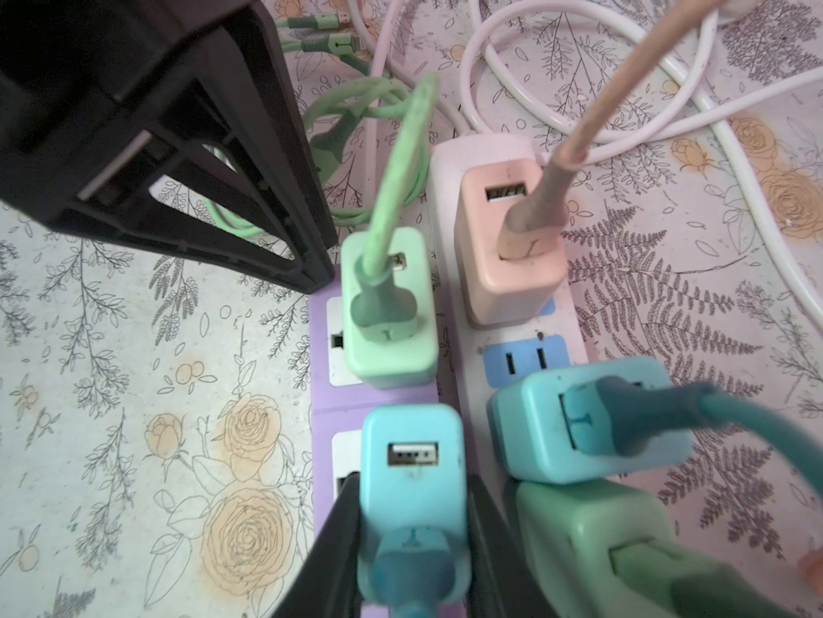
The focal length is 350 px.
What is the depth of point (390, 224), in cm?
6.7
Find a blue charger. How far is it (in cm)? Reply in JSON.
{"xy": [415, 559], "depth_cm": 7.1}
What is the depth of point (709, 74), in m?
0.214
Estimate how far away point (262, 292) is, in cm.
17.6
